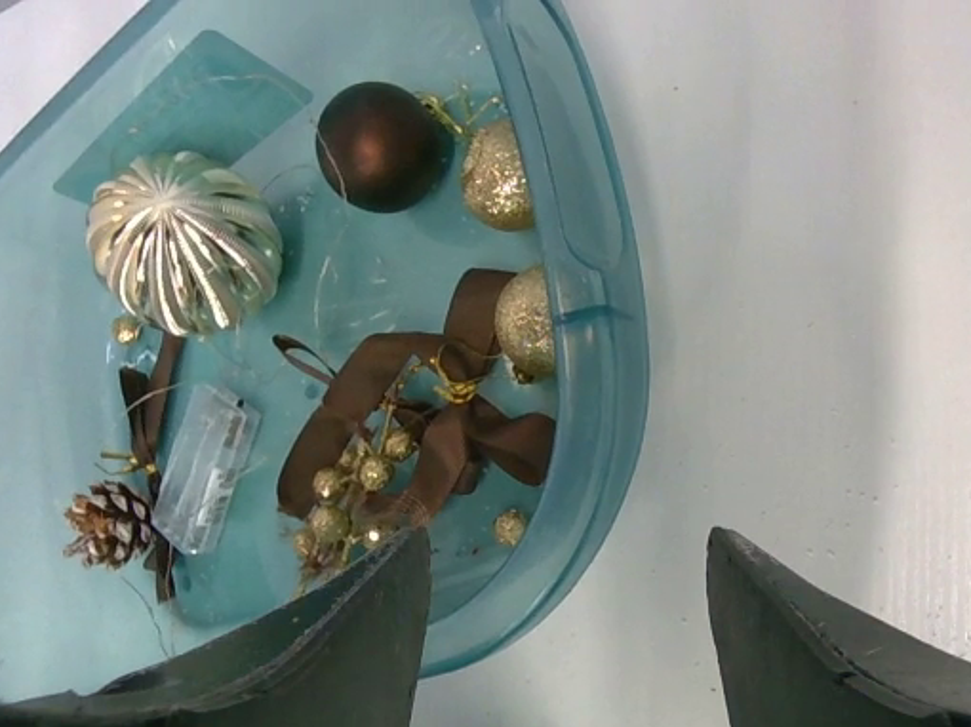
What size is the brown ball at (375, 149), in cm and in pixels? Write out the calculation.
Real size ≈ 4.6 cm
Endpoints: (335, 190), (421, 104)
Size in pixels = sqrt((421 - 335)^2 + (190 - 104)^2) = 122 px
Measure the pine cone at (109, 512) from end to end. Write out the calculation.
Real size ≈ 4.3 cm
Endpoints: (109, 482), (109, 566)
Size in pixels = 566 - 482 = 84 px
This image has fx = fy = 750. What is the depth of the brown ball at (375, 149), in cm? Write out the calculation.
Depth = focal length * real size / size in pixels = 750 * 4.6 / 122 = 28.3 cm
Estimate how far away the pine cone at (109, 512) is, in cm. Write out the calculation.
Depth = focal length * real size / size in pixels = 750 * 4.3 / 84 = 38.4 cm
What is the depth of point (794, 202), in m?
0.241
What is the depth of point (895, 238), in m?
0.225
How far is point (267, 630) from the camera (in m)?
0.093
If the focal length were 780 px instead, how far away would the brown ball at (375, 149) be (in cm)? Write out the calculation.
Depth = focal length * real size / size in pixels = 780 * 4.6 / 122 = 29.4 cm
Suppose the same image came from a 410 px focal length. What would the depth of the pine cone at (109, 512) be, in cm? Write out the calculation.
Depth = focal length * real size / size in pixels = 410 * 4.3 / 84 = 21.0 cm
